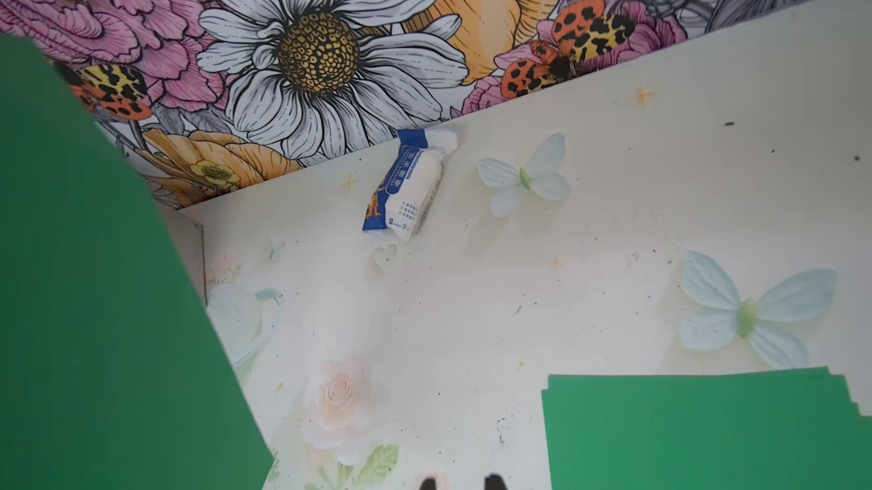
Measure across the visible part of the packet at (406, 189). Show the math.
Physical size ≈ 13.1 cm
Edges: (391, 229), (431, 129)
Size in the image = √((431 - 391)² + (229 - 129)²) = 108 px
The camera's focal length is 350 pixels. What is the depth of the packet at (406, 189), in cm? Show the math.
Distance from the camera = focal length × physical size / size in the image = 350 × 13.1 / 108 = 42.5 cm
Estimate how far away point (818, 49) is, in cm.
33.6
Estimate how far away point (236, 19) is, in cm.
35.9
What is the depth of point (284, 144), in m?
0.514
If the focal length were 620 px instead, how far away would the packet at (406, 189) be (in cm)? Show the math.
Distance from the camera = focal length × physical size / size in the image = 620 × 13.1 / 108 = 75.2 cm
